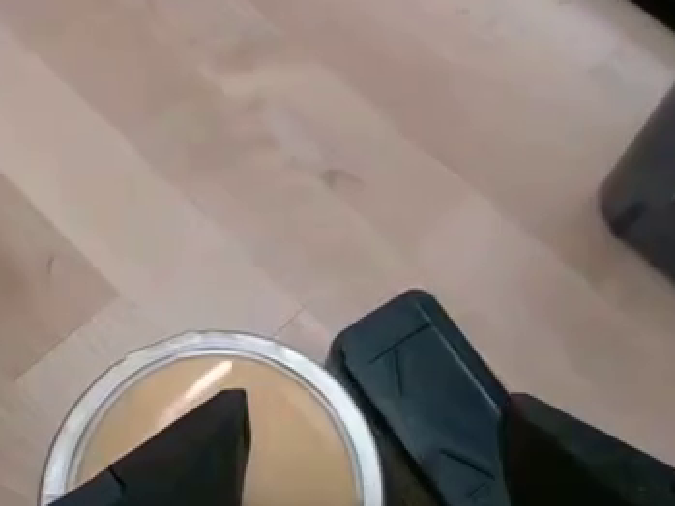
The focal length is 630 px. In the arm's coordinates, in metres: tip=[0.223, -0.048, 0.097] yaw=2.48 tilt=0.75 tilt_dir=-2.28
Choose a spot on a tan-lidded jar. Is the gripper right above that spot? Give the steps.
Tan-lidded jar: pixel (300, 485)
Where the gripper would land: (371, 415)
Error right in the image ≈ -0.012 m
Error up in the image ≈ -0.012 m
Image right, in the arm's axes = (cos(yaw), sin(yaw)) = (cos(2.48), sin(2.48)) = (-0.789, 0.614)
Image up, in the arm's axes = (-sin(yaw), cos(yaw)) = (-0.614, -0.789)
Move = error right × image right + error up × image up = -0.012 × (-0.789, 0.614) + (-0.012) × (-0.614, -0.789) = (0.017, 0.002) m
New position = tip + move = (0.223, -0.048) + (0.017, 0.002) = (0.240, -0.046) m
Distance to move = √(0.017² + 0.002²) = 0.017 m
Lined up (within 0.02 m)? 0.017 < 0.02, so yes
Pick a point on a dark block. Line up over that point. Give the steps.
Dark block: pixel (426, 412)
Where the gripper would land: (371, 415)
Error right in the image ≈ 0.018 m
Error up in the image ≈ 0.009 m
Image right, in the arm's axes = (cos(yaw), sin(yaw)) = (cos(2.48), sin(2.48)) = (-0.789, 0.614)
Image up, in the arm's axes = (-sin(yaw), cos(yaw)) = (-0.614, -0.789)
Move = error right × image right + error up × image up = 0.018 × (-0.789, 0.614) + 0.009 × (-0.614, -0.789) = (-0.020, 0.004) m
New position = tip + move = (0.223, -0.048) + (-0.020, 0.004) = (0.203, -0.044) m
Distance to move = √((-0.020)² + 0.004²) = 0.02040 m
Lined up already (within 0.02 m)? 0.02040 ≥ 0.02, so no
